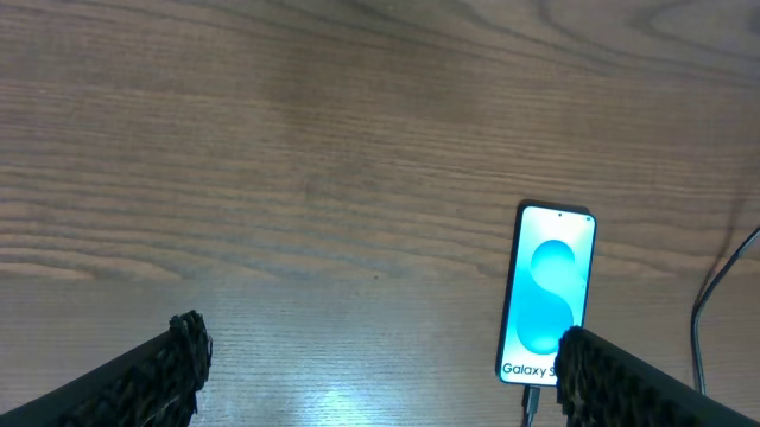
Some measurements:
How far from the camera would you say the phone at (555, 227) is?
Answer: Approx. 34.2 cm.
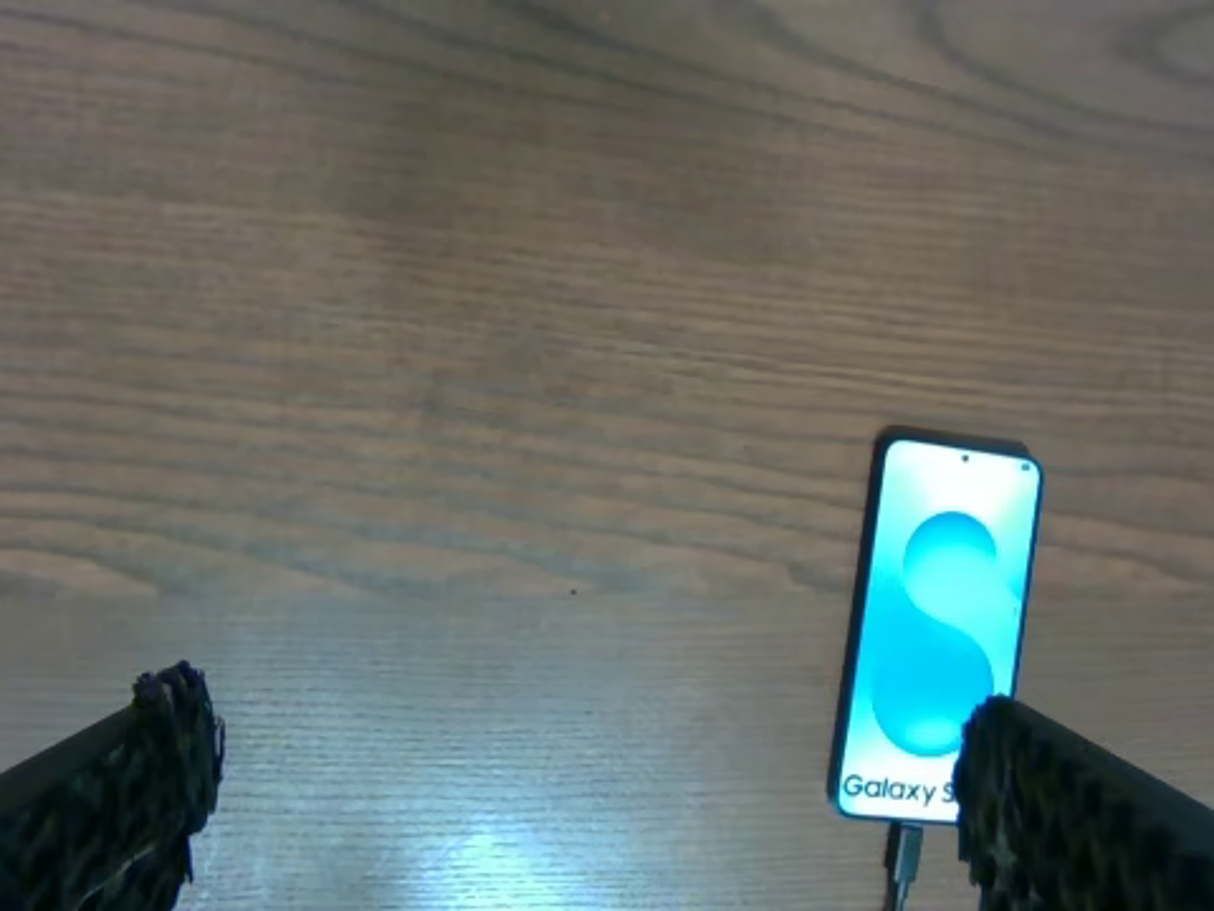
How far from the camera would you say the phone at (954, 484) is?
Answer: Approx. 34.2 cm.
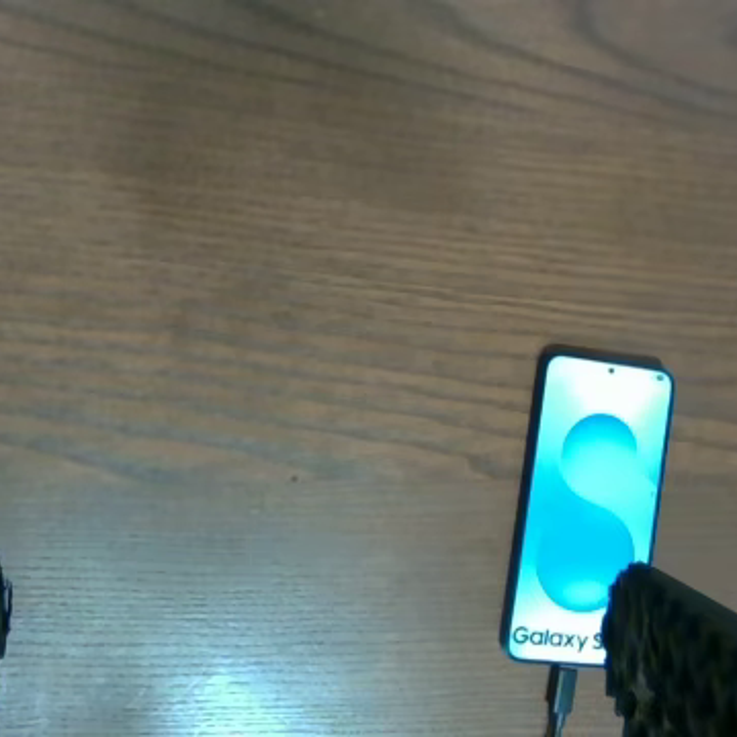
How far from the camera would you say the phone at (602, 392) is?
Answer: Approx. 34.2 cm.
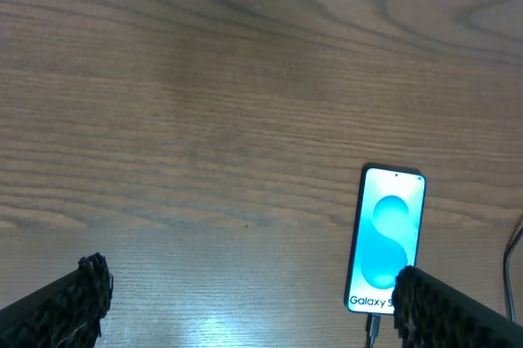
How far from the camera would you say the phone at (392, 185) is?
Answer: Approx. 34.2 cm.
